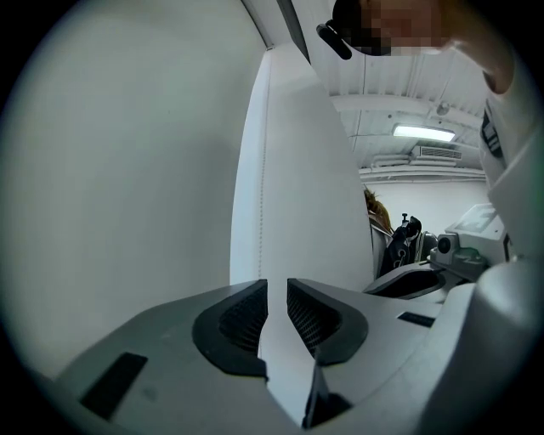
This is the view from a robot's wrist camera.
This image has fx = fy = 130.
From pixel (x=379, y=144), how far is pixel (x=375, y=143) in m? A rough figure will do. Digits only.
0.1
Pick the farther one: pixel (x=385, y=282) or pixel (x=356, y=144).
pixel (x=356, y=144)
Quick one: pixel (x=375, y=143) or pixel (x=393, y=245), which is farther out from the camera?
pixel (x=375, y=143)
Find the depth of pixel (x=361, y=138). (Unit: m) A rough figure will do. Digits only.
1.8
